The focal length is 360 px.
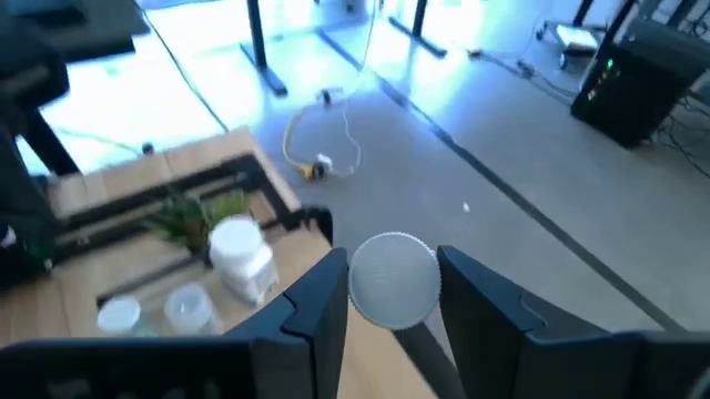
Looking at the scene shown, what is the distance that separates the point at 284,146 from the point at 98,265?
1.563 meters

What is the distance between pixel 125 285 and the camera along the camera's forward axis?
492 millimetres

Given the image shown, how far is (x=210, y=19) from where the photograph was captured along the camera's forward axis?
3042 mm

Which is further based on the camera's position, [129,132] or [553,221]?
[129,132]

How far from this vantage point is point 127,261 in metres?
0.524

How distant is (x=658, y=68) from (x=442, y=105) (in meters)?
1.259

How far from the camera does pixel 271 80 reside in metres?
2.459

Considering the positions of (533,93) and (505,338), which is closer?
(505,338)

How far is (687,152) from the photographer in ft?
7.512

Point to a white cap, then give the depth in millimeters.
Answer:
(391, 280), 101 millimeters

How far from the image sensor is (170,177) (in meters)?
0.624

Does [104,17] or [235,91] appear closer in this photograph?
[104,17]

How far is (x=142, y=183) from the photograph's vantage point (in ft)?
1.996

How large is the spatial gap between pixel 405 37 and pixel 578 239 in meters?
2.234

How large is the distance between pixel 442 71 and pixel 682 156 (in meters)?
1.667

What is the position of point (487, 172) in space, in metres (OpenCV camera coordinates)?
(0.704, -0.161, 2.011)

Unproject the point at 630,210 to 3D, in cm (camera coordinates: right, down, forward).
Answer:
(143.0, 4.8, 189.3)

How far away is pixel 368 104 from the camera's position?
93.53 inches
